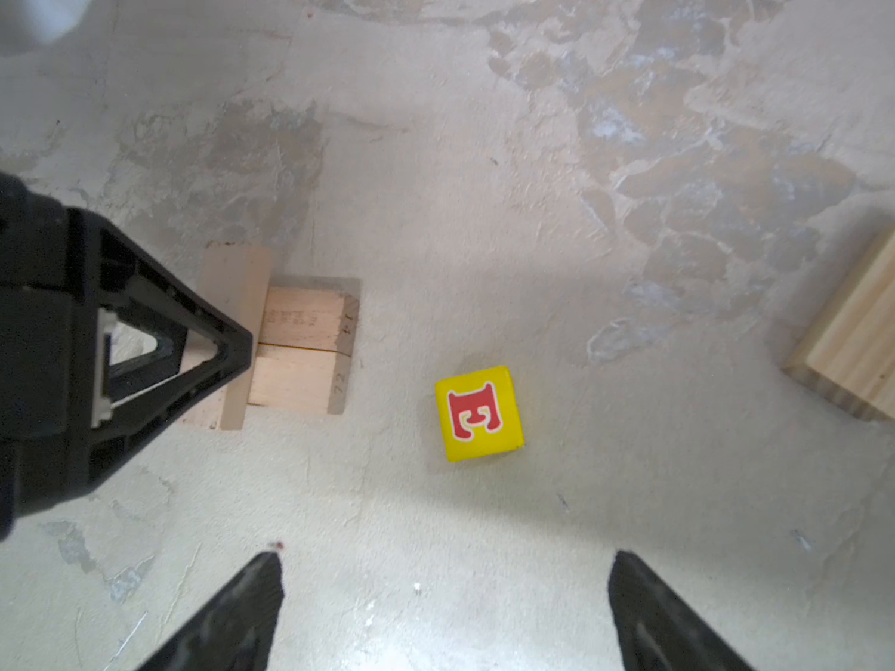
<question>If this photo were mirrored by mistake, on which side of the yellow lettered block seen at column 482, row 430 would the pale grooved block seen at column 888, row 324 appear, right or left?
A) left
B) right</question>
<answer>A</answer>
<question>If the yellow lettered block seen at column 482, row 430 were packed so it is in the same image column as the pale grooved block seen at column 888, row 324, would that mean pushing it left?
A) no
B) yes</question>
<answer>A</answer>
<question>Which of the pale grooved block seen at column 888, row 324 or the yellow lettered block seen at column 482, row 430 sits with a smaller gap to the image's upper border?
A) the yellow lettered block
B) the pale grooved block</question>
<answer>B</answer>
